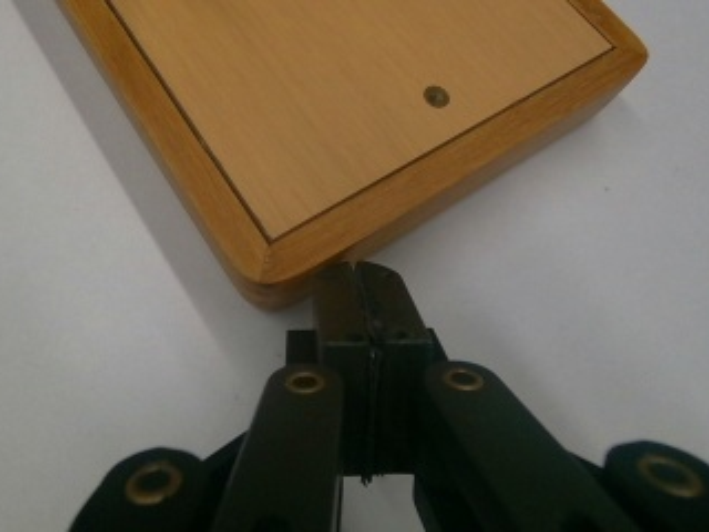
Question: Which is nearer to the camera, would you say: point (58, 384) or point (572, 273)?
a) point (58, 384) b) point (572, 273)
Answer: a) point (58, 384)

Question: Estimate the distance that separates point (473, 151) and point (636, 47).
a) 6.0 centimetres b) 3.3 centimetres c) 1.8 centimetres d) 1.0 centimetres
Answer: a) 6.0 centimetres

Question: From the camera, how far is point (473, 151)?
a) 21.9 centimetres b) 11.4 centimetres
Answer: b) 11.4 centimetres

Question: Estimate the real-world distance between point (572, 273) and point (410, 129).
a) 5.9 centimetres b) 18.6 centimetres c) 3.4 centimetres d) 10.5 centimetres
Answer: a) 5.9 centimetres

Question: How far is point (211, 125) away from point (58, 384)?
a) 11.2 centimetres b) 4.1 centimetres c) 2.5 centimetres d) 6.8 centimetres
Answer: d) 6.8 centimetres

Question: For this image, is the camera closer to point (636, 47) or not, when compared with point (410, 129)?
a) Yes b) No
Answer: b) No

Question: What is the distance between the camera and point (198, 105)?
a) 5.2 centimetres b) 10.6 centimetres
Answer: b) 10.6 centimetres

